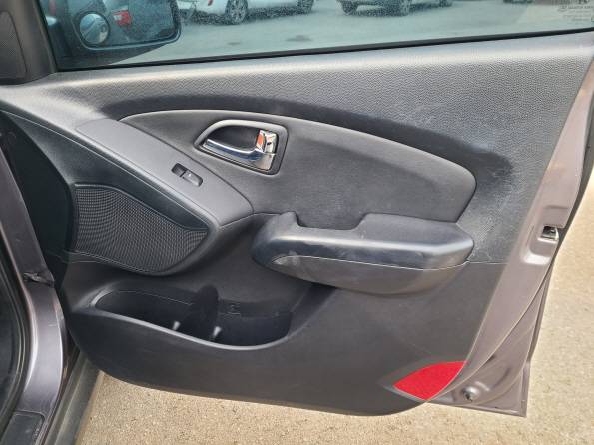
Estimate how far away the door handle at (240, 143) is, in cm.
74.0
